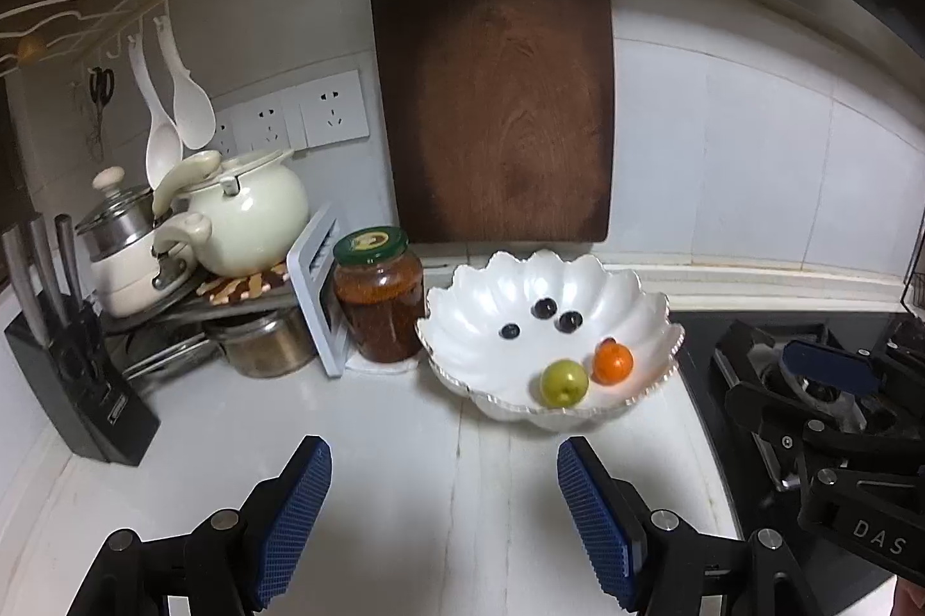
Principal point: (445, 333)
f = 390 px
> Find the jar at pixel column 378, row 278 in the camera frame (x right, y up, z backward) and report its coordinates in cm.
(-6.7, 6.3, -40.1)
